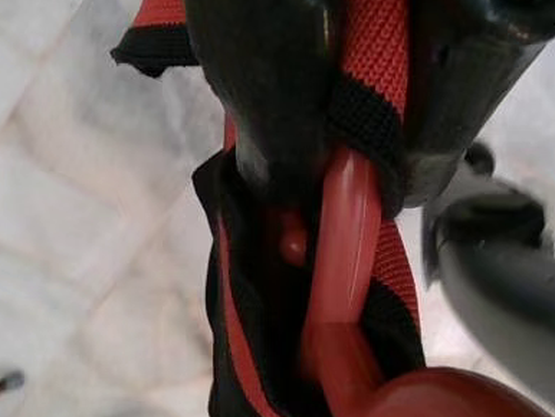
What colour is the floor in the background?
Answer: The floor is a pale, greyish white.
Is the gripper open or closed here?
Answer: Partly open, around a strap
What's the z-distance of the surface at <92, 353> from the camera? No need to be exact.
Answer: 90 centimeters
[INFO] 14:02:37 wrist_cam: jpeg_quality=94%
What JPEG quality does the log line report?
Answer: The log line reports a JPEG quality of 94%.
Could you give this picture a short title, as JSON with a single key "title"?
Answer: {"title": "Red and black fabric item seen from above"}
